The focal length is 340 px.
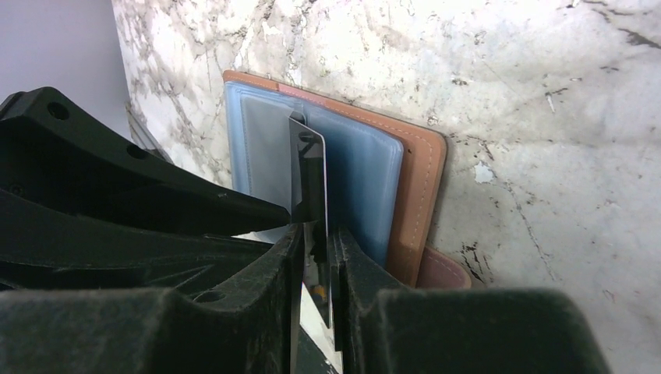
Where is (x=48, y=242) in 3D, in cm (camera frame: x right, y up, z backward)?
(-9.7, -1.8, -11.3)

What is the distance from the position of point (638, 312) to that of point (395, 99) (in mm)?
86

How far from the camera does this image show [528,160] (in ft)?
0.285

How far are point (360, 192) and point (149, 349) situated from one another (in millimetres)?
104

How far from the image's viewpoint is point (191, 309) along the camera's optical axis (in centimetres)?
3.7

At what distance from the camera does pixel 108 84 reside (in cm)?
57.6

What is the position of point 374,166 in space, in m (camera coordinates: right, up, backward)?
(0.015, 0.008, -0.119)

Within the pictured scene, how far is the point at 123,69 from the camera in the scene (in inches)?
22.79

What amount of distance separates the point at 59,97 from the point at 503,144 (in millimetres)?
169

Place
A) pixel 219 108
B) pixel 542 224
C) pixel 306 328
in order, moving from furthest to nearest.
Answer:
pixel 219 108, pixel 306 328, pixel 542 224

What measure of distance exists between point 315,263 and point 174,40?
0.258 meters

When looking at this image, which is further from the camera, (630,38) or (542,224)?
(542,224)

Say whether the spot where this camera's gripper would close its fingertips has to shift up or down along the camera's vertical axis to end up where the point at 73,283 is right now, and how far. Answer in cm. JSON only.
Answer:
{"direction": "down", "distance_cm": 1.8}

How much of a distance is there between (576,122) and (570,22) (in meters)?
0.022

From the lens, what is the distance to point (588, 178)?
0.077 m

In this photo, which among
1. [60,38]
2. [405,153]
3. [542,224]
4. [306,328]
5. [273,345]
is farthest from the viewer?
[60,38]

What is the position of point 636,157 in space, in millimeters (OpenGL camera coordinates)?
(63, 7, -70)

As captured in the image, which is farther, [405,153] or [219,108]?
[219,108]

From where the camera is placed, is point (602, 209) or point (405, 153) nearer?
point (602, 209)

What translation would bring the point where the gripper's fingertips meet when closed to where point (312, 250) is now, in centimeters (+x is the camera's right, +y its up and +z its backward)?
(-0.3, -1.0, -0.9)

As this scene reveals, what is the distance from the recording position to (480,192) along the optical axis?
100mm

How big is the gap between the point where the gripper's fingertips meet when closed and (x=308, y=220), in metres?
0.008

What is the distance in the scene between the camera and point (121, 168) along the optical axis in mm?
146

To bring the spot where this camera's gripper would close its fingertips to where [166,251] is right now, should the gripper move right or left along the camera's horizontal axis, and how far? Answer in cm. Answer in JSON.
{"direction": "left", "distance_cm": 6.1}

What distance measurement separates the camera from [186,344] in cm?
3.6

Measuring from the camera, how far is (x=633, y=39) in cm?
6.6

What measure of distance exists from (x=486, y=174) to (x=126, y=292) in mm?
92
